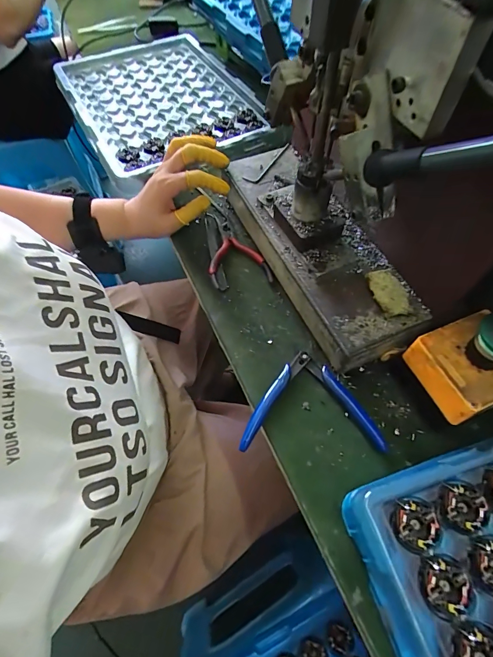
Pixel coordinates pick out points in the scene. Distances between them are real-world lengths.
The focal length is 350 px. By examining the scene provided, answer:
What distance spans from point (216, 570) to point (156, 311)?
1.298 feet

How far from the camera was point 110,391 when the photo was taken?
0.918 feet

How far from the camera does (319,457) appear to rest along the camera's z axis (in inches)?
12.16

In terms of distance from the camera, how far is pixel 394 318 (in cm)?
32.0

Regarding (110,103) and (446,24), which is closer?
(446,24)

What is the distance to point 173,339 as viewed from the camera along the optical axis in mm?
607

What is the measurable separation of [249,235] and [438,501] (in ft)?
1.09

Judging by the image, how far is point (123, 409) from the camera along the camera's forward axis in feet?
0.93

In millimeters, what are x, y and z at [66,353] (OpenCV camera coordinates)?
(-133, 19, 260)

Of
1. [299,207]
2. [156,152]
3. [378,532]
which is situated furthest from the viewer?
[156,152]

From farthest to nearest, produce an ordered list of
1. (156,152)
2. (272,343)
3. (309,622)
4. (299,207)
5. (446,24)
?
1. (156,152)
2. (309,622)
3. (272,343)
4. (299,207)
5. (446,24)

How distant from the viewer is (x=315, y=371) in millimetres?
346

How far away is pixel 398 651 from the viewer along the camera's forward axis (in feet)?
0.78

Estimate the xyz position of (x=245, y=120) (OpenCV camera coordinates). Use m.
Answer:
(-0.002, -0.335, 0.566)

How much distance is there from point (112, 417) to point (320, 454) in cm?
17.7

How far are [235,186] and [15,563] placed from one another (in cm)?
39.5

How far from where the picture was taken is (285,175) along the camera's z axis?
16.76 inches

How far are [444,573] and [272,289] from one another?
28.7 cm

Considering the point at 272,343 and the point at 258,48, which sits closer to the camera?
the point at 272,343

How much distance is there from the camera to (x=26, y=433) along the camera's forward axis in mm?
214

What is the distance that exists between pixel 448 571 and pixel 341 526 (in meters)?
0.07

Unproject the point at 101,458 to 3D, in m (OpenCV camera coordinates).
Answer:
(-0.102, 0.092, 0.248)

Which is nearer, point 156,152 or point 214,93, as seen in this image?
point 156,152
